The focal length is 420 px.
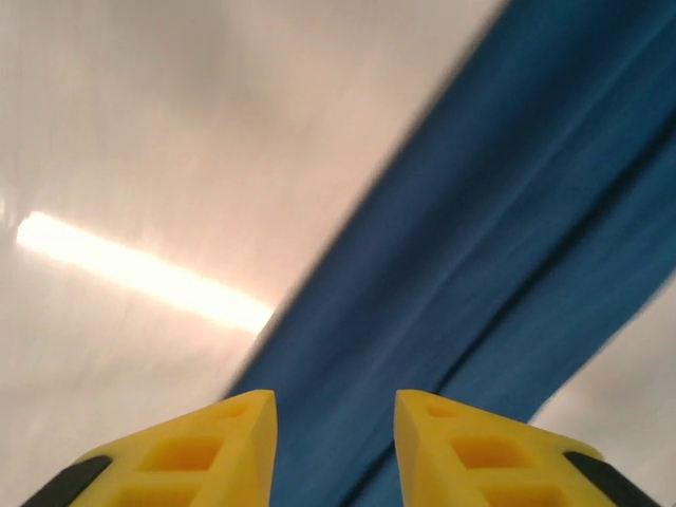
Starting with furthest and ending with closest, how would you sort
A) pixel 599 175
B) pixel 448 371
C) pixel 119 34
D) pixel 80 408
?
pixel 448 371 → pixel 599 175 → pixel 80 408 → pixel 119 34

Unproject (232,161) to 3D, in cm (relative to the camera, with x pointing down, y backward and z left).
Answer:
(-3.4, -14.8, 3.5)

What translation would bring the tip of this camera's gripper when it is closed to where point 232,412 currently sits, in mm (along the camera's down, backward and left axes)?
(-5, 13, 20)

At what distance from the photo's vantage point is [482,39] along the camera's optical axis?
15.5cm

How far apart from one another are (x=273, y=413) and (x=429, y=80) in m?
0.131

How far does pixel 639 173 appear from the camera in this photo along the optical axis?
21.6cm

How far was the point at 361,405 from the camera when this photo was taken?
232 mm

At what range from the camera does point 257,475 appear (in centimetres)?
7.4

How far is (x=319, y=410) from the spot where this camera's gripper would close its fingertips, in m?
0.138

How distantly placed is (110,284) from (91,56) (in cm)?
7.9

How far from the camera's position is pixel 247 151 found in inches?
5.83

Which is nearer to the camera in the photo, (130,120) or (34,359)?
(130,120)

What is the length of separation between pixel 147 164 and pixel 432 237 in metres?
0.119

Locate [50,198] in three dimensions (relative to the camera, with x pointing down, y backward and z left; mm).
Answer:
(-19, -135, 92)

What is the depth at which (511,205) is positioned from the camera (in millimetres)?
196

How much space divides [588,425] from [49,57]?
430 mm

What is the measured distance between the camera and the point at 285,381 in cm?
20.4

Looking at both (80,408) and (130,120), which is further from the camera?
(80,408)

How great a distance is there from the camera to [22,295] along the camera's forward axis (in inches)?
5.76

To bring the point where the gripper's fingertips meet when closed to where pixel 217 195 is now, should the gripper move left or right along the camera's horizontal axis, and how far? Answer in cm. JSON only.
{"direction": "left", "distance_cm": 4.3}

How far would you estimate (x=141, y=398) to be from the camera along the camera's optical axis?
184 mm

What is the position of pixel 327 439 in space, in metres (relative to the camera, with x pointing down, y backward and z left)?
(0.105, -0.235, 0.002)

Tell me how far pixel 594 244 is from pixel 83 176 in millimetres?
249

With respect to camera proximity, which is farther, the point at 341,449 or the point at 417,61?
the point at 341,449

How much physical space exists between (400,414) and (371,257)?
101 mm

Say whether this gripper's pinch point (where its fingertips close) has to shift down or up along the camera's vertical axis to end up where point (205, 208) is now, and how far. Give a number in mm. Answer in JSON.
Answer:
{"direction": "up", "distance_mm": 52}

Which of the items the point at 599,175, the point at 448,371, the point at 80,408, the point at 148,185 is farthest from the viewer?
the point at 448,371
